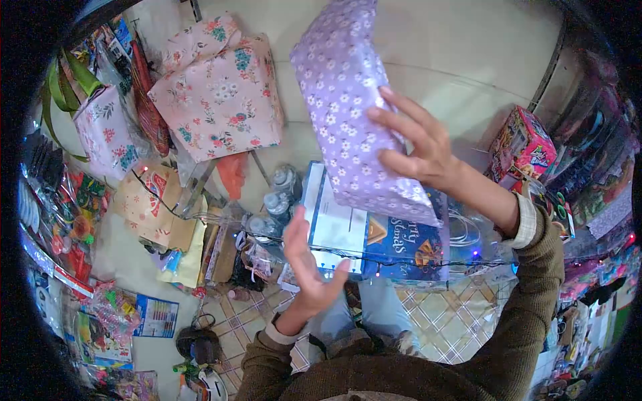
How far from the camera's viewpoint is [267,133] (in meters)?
0.355

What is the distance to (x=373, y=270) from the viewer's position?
412mm

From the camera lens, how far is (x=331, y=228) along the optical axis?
1.430ft

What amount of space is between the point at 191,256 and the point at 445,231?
89.1 cm

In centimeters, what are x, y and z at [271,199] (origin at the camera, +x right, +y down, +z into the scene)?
(-15.8, 0.2, 49.9)

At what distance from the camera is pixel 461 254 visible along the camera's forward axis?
1.517 ft

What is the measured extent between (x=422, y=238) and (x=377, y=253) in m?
0.117

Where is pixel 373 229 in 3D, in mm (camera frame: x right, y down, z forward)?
(86, 69, 451)

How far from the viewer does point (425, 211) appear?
8.49 inches

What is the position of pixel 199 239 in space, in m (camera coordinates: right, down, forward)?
(-0.550, 0.168, 0.695)

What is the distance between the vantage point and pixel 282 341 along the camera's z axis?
0.975 feet

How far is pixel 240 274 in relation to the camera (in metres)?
0.909

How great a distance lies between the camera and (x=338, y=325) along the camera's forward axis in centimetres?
52.9

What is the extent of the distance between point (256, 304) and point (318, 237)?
3.062ft

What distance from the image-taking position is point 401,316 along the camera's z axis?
1.780 feet

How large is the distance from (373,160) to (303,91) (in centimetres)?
10.5
